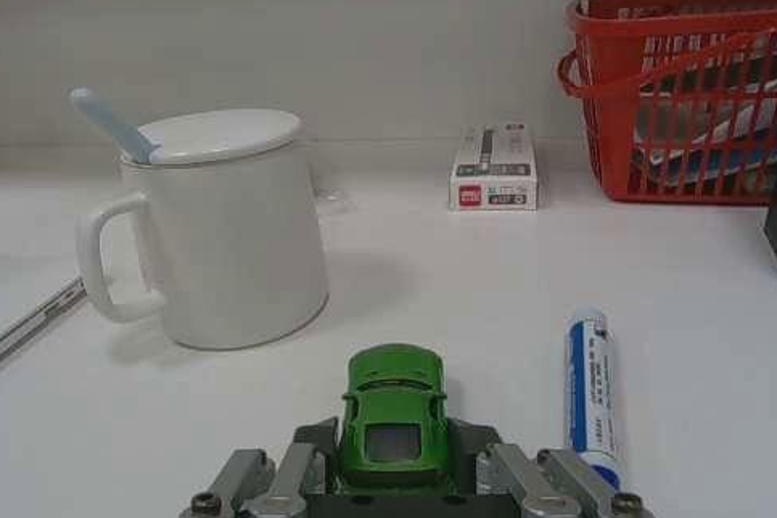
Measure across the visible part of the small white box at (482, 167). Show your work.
Physical size ≈ 5.9 cm
Opposite edges: (450, 168), (537, 166)
Size in the image = √((537 - 450)² + (168 - 166)²) = 87 px
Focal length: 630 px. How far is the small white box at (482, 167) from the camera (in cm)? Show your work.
Depth = focal length · physical size / size in the image = 630 · 5.9 / 87 = 42.7 cm
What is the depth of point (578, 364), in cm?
24.2
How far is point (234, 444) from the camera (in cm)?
24.1
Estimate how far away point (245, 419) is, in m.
0.25
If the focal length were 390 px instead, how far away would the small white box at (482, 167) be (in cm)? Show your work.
Depth = focal length · physical size / size in the image = 390 · 5.9 / 87 = 26.4 cm
